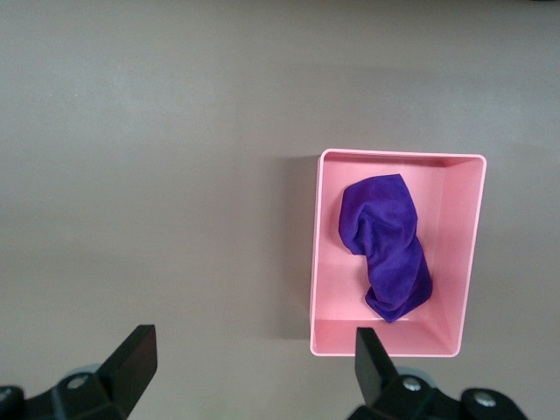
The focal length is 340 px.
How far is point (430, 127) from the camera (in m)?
0.573
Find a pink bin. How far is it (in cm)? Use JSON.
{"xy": [315, 254], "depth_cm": 51.4}
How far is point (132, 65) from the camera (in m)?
0.542
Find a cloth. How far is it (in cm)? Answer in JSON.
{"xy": [385, 246], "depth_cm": 57.9}
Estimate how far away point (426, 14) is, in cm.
54.1
